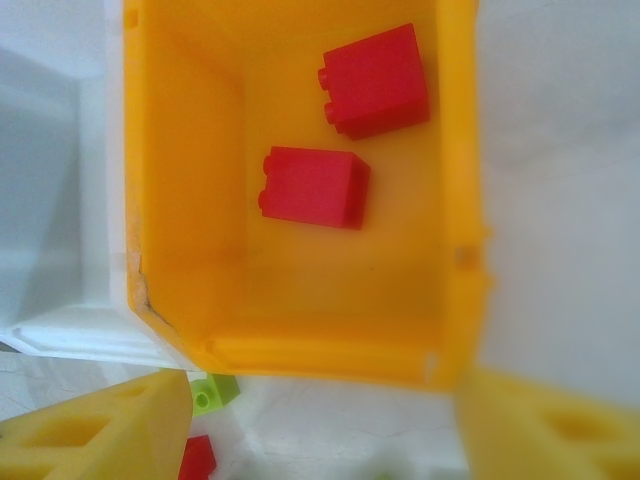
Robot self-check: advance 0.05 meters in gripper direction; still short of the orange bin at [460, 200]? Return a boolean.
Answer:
false
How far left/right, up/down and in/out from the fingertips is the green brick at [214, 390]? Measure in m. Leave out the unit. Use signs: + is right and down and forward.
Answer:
-0.054, 0.087, 0.081
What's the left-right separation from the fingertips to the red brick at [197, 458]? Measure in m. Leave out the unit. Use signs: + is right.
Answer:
-0.066
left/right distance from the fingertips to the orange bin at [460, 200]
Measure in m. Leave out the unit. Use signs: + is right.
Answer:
0.039
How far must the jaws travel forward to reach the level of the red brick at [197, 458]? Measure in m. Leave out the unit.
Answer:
0.071
